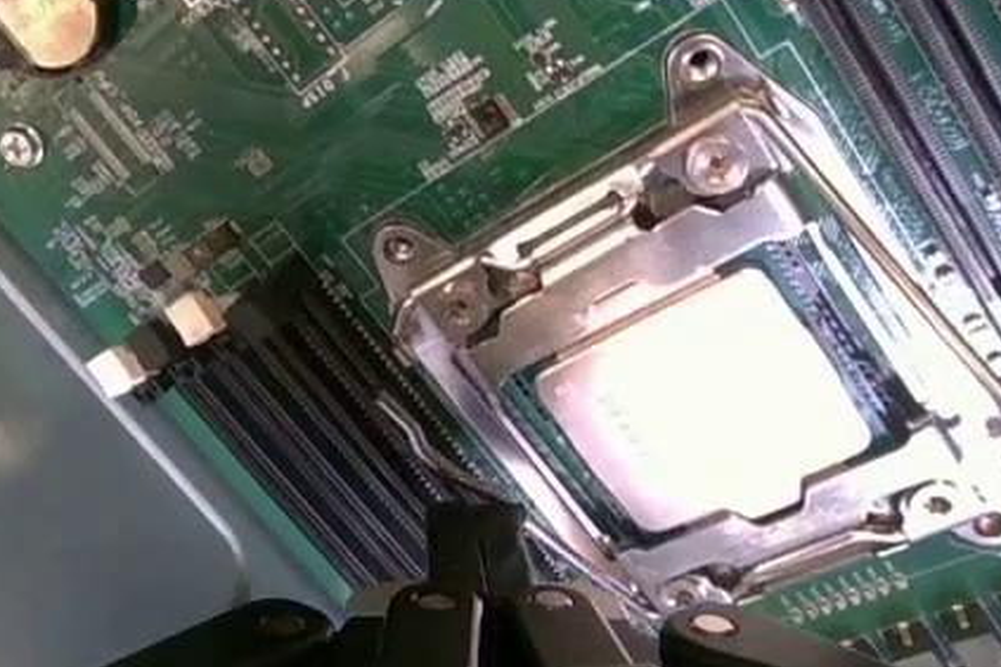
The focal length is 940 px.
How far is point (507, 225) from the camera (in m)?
0.153
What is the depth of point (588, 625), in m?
0.100
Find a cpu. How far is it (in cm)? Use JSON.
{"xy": [730, 405], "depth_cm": 15.0}
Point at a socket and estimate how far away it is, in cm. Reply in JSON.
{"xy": [711, 351], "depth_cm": 14.7}
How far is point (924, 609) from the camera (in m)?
0.168
